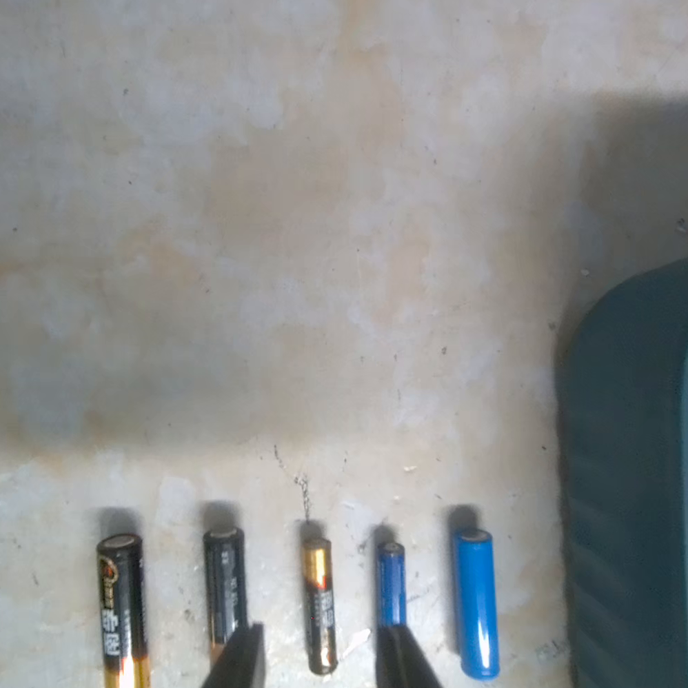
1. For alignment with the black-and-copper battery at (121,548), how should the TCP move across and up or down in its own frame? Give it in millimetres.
Left 67 mm, then down 21 mm.
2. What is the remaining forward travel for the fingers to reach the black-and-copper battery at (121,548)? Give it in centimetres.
About 4.6 cm.
